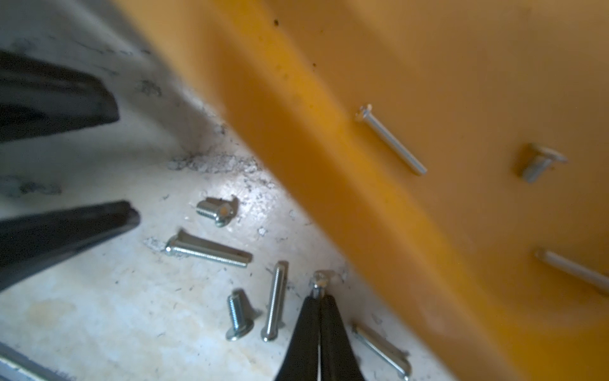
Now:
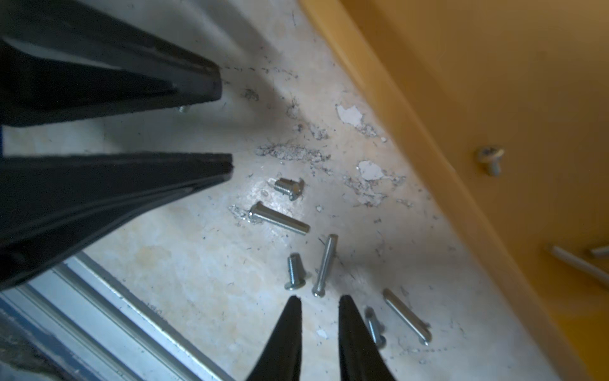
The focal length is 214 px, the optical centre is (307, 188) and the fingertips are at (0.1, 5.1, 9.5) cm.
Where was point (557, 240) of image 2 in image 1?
[553, 244]
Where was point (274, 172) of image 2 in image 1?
[197, 190]
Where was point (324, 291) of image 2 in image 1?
[277, 333]
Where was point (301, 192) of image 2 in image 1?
[236, 213]
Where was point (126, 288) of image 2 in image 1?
[22, 355]
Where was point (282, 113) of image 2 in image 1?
[196, 111]
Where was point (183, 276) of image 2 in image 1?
[97, 332]
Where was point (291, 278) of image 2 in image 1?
[234, 323]
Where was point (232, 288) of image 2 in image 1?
[164, 339]
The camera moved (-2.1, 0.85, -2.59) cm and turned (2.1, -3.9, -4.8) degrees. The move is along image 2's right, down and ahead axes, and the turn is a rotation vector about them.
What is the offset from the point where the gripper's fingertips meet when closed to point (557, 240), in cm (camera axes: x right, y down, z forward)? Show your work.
Match in image 1: (553, 244)
Lens distortion: small
With the camera's turn undone = (553, 244) rotated by (-2.1, 3.9, 4.8) degrees = (587, 281)
Disparity in y = 281 − 240 = 41 px
Pixels from centre = 281 − 188 = 93 px
Depth = (focal length × move down − pixels from centre × move ahead) / disparity = (214 × 0.85 − 93 × (-2.59)) / 41 = (181.9 − (-240.87)) / 41 = 422.77 / 41 = 10.3 cm
Right of the camera = (x − centre x) × depth / focal length = (557 − 307) × 10.3 / 214 = 12.0 cm
Down from the camera = (y − centre y) × depth / focal length = (240 − 188) × 10.3 / 214 = 2.5 cm
Offset = (right, down, depth) − fingertips = (12.0, 2.5, 10.3) − (0.1, 5.1, 9.5) = (11.9, -2.6, 0.8) cm
Is that point where the fingertips would close? no
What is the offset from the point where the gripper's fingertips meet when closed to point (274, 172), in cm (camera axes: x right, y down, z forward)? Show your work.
Match in image 1: (197, 190)
Lens distortion: small
With the camera's turn undone = (197, 190) rotated by (-2.1, 3.9, 4.8) degrees = (215, 189)
Disparity in x = 215 − 274 = -59 px
Pixels from centre = 215 − 307 = -92 px
Depth = (focal length × move right − pixels from centre × move ahead) / disparity = (214 × (-2.1) − (-92) × (-2.59)) / (-59) = (-449.4 − 238.28) / (-59) = -687.68 / (-59) = 11.7 cm
Right of the camera = (x − centre x) × depth / focal length = (274 − 307) × 11.7 / 214 = -1.8 cm
Down from the camera = (y − centre y) × depth / focal length = (172 − 188) × 11.7 / 214 = -0.9 cm
Offset = (right, down, depth) − fingertips = (-1.8, -0.9, 11.7) − (0.1, 5.1, 9.5) = (-1.9, -6.0, 2.2) cm
Is that point where the fingertips would close? no
